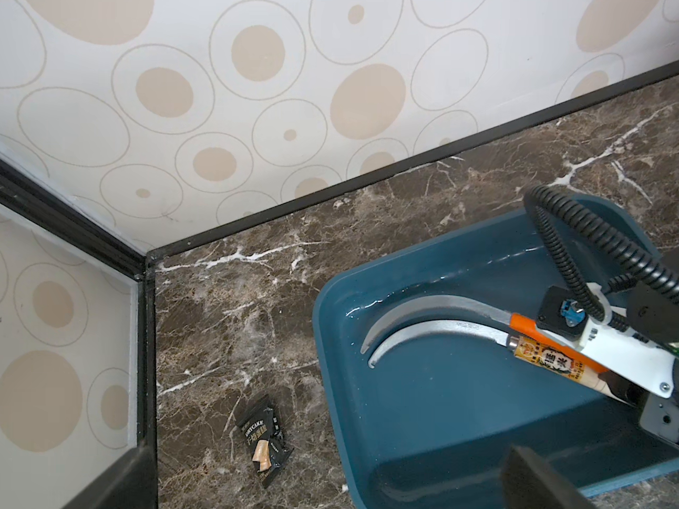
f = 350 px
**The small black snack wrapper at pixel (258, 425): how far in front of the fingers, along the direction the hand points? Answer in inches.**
I'd say 8.9 in.

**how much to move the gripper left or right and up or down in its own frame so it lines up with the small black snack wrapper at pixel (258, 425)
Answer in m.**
Move the gripper 0.083 m left and 0.253 m down.

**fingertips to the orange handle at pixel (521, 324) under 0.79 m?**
Yes

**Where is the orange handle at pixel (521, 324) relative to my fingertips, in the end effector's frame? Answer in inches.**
The fingertips will meet the orange handle at pixel (521, 324) after a gripper-frame move of 7.9 in right, 5.2 in down and 9.5 in forward.

